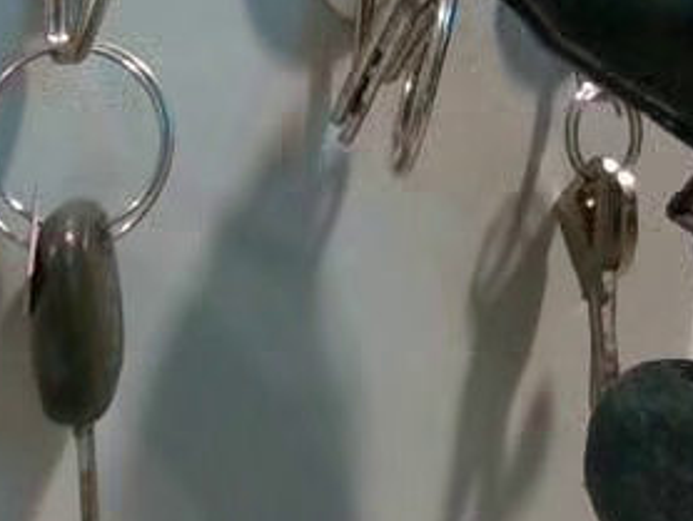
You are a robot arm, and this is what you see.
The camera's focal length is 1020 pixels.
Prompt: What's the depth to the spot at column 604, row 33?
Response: The depth is 168 mm.

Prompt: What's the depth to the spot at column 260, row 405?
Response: The depth is 197 mm.

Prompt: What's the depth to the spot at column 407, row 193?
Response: The depth is 211 mm.

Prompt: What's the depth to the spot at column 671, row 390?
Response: The depth is 96 mm.

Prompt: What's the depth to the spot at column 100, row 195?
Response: The depth is 168 mm.

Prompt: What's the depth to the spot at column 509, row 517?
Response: The depth is 250 mm.

